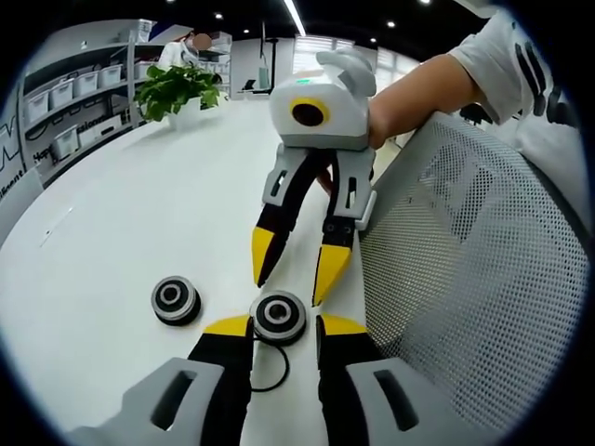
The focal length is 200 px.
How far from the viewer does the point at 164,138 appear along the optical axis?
545mm

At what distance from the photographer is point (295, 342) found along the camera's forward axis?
13.5cm

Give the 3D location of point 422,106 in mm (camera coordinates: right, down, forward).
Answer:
(166, -155, 177)

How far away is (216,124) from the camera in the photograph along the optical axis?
676mm

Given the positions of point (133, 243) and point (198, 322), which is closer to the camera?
point (198, 322)

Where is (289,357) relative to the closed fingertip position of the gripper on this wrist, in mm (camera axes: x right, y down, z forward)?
(-6, 40, 10)

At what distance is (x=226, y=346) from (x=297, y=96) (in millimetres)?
152

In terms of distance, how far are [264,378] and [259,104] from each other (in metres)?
1.55

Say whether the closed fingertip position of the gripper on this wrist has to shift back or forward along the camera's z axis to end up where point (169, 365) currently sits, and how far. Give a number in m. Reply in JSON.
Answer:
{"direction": "back", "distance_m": 0.067}

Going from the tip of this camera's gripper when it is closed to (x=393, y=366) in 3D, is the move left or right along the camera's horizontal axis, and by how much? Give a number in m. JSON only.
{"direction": "right", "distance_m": 0.034}

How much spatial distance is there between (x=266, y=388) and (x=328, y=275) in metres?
0.10

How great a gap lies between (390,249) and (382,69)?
19.089ft

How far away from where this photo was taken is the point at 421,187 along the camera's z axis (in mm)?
192

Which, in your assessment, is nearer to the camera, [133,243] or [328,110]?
[328,110]

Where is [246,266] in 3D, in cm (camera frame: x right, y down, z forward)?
(-4.6, 3.9, 18.8)

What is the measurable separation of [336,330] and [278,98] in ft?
0.49

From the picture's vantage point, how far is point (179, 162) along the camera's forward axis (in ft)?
1.23

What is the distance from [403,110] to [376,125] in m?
0.06

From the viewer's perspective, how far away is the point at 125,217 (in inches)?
8.74

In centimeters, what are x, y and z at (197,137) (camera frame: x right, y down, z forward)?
(-29.9, -27.8, 51.9)

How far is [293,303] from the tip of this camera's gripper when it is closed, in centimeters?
2.7

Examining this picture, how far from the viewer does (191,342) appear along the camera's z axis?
12.2cm

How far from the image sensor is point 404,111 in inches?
7.35

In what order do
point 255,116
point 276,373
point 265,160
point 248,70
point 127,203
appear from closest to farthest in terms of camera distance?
point 276,373, point 127,203, point 265,160, point 255,116, point 248,70

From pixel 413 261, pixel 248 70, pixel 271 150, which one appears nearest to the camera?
pixel 413 261

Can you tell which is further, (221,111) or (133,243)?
(221,111)

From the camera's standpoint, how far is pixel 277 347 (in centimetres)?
13.0
